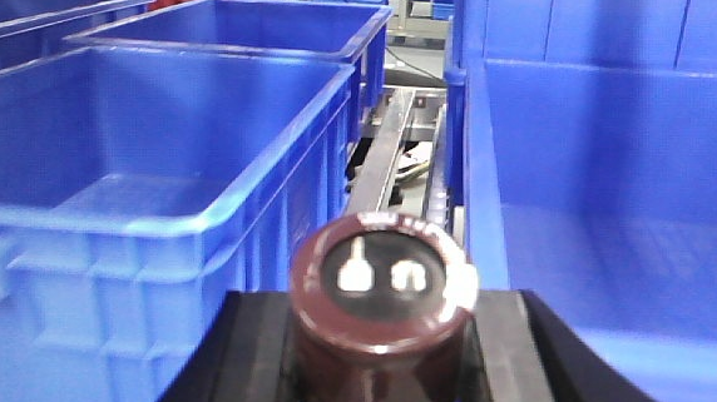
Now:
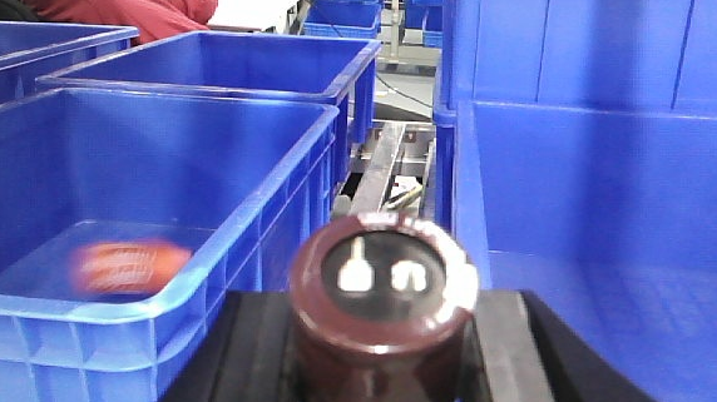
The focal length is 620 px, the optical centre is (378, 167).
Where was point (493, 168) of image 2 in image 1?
[501, 125]
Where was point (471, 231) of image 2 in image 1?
[482, 167]
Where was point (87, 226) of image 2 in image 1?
[114, 179]
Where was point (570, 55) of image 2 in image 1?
[578, 15]
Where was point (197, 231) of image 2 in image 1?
[220, 181]
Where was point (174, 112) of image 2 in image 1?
[195, 69]
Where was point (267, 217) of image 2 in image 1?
[292, 159]
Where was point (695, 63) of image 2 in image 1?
[698, 22]
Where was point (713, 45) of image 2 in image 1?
[716, 5]
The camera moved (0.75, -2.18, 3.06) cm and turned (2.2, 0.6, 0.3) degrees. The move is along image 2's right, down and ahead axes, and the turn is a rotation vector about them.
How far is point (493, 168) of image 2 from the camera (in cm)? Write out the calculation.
Same point in image 1: (501, 125)
Lens distortion: small
With the camera's turn undone = (501, 125) rotated by (-2.2, -0.6, -0.3) degrees = (494, 148)
Disparity in y = 148 − 168 = -20 px
Pixels from centre = 148 − 167 = -19 px
Depth = (focal length × move down − pixels from centre × move ahead) ÷ disparity = (620 × (-2.18) − (-19) × 3.06) ÷ (-20) = (-1351.6 − (-58.14)) ÷ (-20) = -1293.46 ÷ (-20) = 64.7 cm
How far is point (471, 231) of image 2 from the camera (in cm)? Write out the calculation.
Same point in image 1: (482, 167)
Lens distortion: small
With the camera's turn undone = (482, 167) rotated by (-2.2, -0.6, -0.3) degrees = (475, 190)
Disparity in y = 190 − 231 = -41 px
Pixels from centre = 190 − 167 = 23 px
Depth = (focal length × move down − pixels from centre × move ahead) ÷ disparity = (620 × (-2.18) − 23 × 3.06) ÷ (-41) = (-1351.6 − 70.38) ÷ (-41) = -1421.98 ÷ (-41) = 34.7 cm
